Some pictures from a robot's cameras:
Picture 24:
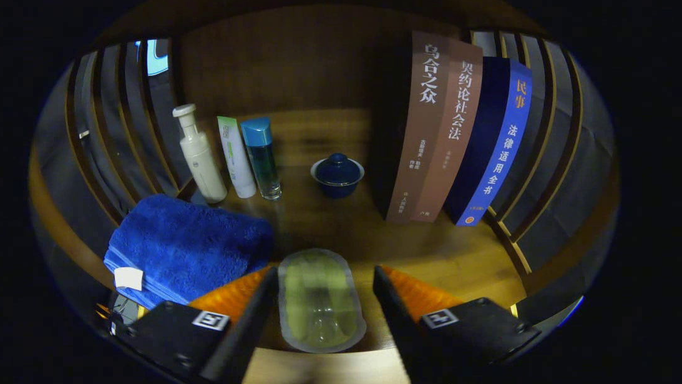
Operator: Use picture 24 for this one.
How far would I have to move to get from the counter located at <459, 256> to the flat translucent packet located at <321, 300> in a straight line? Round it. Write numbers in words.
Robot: eighteen centimetres
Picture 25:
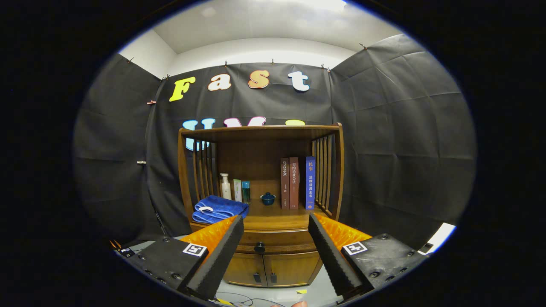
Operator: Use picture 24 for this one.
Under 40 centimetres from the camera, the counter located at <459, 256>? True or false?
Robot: true
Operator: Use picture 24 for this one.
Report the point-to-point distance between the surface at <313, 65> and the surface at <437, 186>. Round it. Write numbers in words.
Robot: twenty-six centimetres
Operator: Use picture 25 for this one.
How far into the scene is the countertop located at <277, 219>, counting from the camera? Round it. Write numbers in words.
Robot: forty-nine centimetres
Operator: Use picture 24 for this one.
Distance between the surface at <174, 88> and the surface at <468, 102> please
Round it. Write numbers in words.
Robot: forty-three centimetres
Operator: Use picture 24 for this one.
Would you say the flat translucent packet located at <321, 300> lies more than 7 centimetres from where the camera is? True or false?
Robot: true
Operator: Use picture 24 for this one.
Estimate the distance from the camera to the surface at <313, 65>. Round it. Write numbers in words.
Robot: twenty-five centimetres
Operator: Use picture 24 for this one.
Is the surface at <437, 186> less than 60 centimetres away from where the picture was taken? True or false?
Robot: true
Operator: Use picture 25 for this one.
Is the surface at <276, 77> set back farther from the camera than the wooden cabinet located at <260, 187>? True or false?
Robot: true
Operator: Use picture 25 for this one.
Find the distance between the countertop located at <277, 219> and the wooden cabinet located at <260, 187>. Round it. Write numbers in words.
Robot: twenty-nine centimetres
